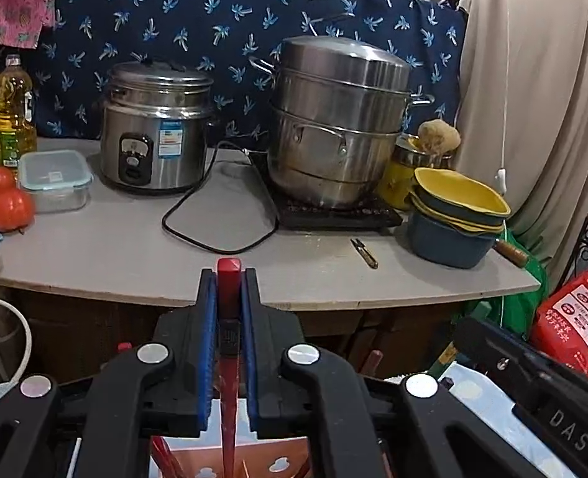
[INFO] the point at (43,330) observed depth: 64.2 cm
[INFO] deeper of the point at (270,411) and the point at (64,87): The point at (64,87)
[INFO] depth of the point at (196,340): 8.8 cm
